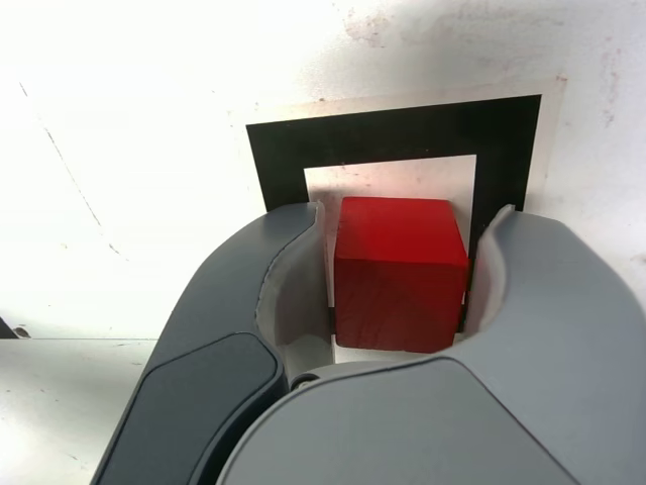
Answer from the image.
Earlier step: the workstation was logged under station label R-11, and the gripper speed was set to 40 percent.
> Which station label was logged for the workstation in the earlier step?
The workstation was logged under station label R-11.
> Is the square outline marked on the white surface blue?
No, the square outline on the white surface is black.
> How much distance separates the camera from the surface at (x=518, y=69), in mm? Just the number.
119
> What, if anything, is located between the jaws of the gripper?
A red cube
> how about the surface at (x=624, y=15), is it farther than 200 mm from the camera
No.
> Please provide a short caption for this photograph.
A grey gripper is positioned around a red cube on a white surface marked with a black square outline.
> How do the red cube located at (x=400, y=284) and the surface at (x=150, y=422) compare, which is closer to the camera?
surface at (x=150, y=422)
